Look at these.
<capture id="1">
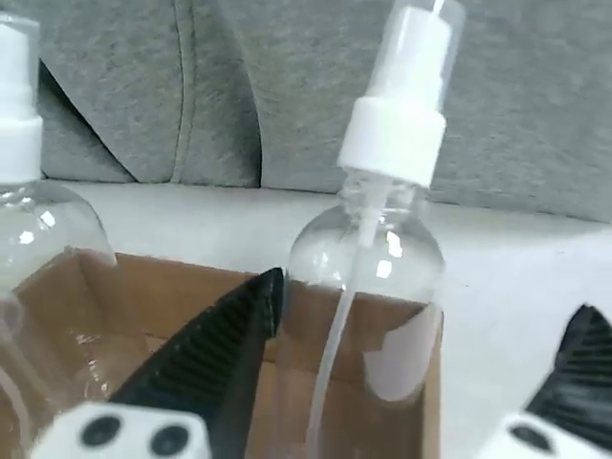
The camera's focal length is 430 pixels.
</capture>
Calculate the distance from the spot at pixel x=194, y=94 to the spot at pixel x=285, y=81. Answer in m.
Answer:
0.063 m.
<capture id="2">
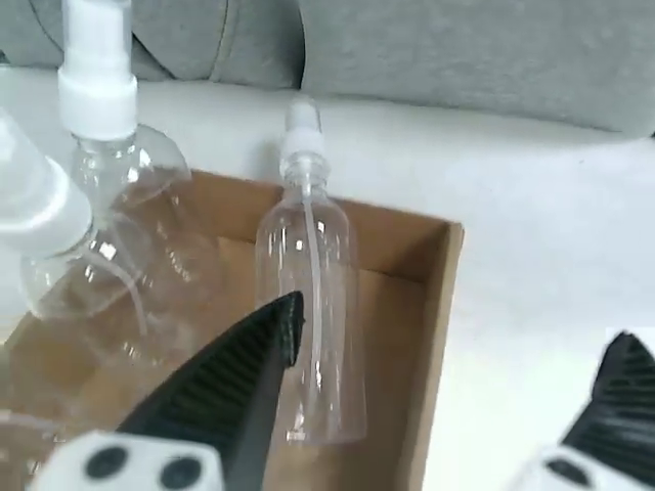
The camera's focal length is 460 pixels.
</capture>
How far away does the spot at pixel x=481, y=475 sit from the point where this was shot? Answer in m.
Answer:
0.196 m.
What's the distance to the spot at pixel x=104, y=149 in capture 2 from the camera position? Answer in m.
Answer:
0.160 m.
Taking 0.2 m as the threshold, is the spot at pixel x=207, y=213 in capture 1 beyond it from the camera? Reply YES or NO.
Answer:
YES.
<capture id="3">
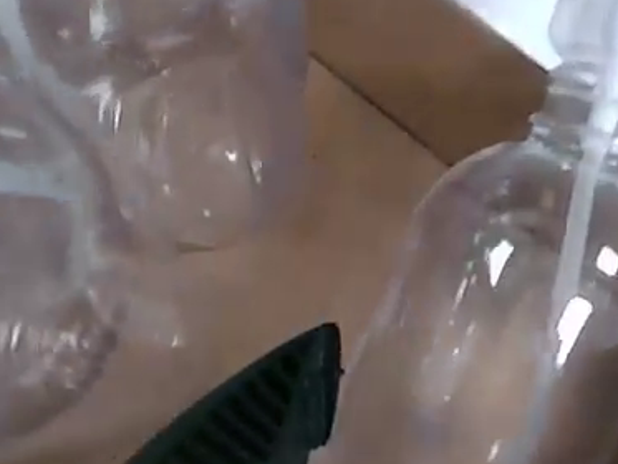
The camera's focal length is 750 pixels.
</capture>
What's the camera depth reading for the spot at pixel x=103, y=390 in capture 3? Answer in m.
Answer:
0.168 m.
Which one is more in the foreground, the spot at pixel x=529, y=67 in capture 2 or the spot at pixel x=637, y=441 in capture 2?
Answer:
The spot at pixel x=637, y=441 in capture 2.
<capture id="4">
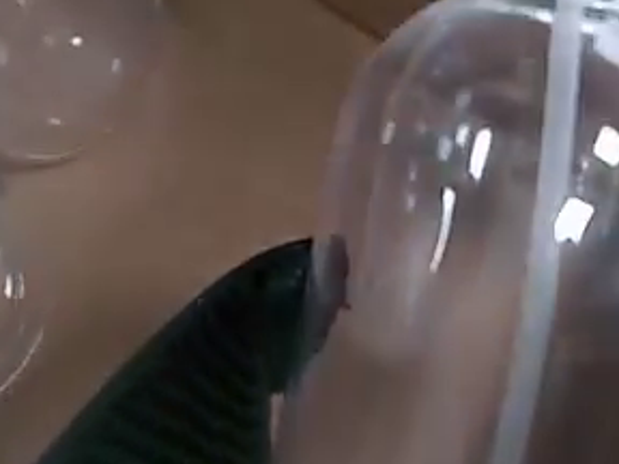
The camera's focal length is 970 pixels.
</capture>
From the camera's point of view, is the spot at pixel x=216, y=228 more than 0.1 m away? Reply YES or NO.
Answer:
YES.
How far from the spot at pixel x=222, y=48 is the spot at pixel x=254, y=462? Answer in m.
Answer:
0.113 m.
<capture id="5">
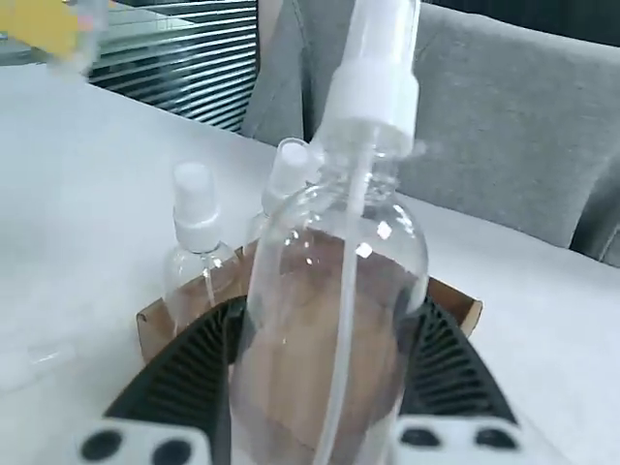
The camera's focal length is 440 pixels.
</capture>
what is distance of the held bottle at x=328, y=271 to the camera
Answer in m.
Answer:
0.099 m.
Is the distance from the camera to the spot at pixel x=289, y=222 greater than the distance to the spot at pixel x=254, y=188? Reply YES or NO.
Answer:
NO.
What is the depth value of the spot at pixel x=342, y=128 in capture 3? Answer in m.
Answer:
0.187 m.
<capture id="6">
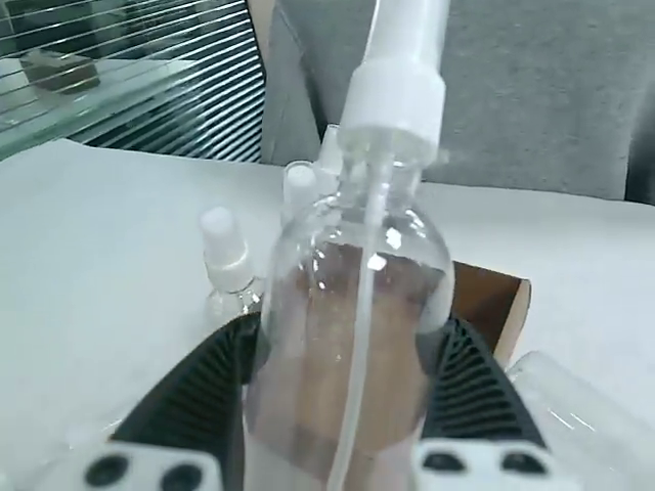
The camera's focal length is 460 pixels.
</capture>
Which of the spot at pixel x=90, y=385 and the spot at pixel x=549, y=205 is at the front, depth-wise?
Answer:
The spot at pixel x=90, y=385.
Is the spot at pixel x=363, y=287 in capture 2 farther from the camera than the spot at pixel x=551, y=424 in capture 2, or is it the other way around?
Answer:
The spot at pixel x=363, y=287 in capture 2.
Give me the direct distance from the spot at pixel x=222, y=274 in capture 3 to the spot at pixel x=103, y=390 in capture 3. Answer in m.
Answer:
0.036 m.
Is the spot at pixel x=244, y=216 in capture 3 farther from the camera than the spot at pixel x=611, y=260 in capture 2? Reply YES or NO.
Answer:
NO.
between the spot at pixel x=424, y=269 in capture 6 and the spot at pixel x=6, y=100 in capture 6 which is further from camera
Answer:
The spot at pixel x=6, y=100 in capture 6.
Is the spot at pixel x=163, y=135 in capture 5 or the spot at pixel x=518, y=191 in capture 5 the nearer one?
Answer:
The spot at pixel x=518, y=191 in capture 5.
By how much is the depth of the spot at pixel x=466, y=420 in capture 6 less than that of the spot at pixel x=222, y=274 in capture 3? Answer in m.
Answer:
0.088 m.
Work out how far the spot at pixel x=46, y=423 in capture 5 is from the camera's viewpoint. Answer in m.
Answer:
0.248 m.
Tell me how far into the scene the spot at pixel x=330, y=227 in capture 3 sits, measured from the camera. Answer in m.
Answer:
0.180 m.
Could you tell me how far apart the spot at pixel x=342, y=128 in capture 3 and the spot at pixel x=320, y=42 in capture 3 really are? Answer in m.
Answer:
0.021 m.
